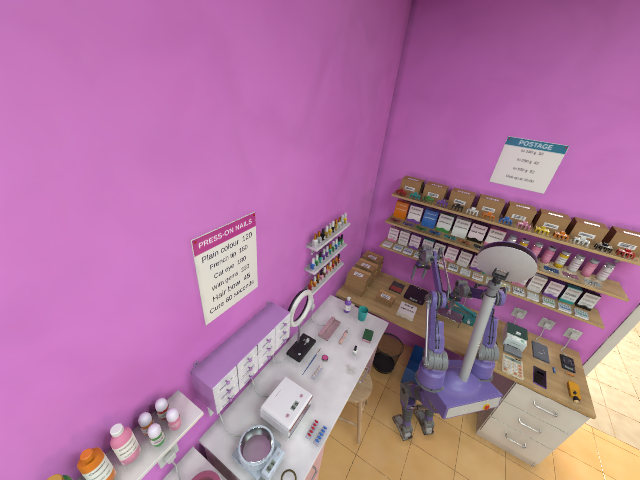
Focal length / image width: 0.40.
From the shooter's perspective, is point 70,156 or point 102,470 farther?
point 102,470

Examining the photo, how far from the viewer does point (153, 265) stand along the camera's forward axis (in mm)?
813

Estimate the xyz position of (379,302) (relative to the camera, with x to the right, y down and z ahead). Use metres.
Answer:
(0.495, 0.520, 2.287)

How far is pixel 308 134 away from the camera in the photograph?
126.3 centimetres

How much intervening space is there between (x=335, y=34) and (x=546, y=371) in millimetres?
2394

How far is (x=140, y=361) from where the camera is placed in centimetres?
89.0

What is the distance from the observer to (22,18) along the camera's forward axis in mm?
455

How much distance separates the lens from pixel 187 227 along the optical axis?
0.870 m

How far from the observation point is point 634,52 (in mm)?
1358

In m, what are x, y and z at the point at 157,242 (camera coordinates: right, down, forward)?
(-0.473, 0.007, 0.799)

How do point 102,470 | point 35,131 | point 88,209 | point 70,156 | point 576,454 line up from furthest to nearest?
1. point 576,454
2. point 102,470
3. point 88,209
4. point 70,156
5. point 35,131

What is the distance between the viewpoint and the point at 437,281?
1.706 metres

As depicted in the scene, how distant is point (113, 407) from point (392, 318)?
1.768 metres

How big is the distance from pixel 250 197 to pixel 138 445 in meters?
0.909

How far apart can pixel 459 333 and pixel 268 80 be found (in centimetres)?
208.9

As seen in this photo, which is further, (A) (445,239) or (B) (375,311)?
(B) (375,311)

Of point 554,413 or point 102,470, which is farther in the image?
point 554,413

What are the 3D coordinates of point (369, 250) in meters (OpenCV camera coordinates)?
(0.476, 0.101, 2.642)

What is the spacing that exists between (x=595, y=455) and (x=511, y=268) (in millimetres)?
2124

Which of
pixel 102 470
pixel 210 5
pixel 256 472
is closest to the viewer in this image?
pixel 210 5

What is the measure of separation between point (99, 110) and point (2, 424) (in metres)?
0.740

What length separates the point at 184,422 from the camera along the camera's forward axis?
0.993 meters

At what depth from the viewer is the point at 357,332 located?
199.3 cm
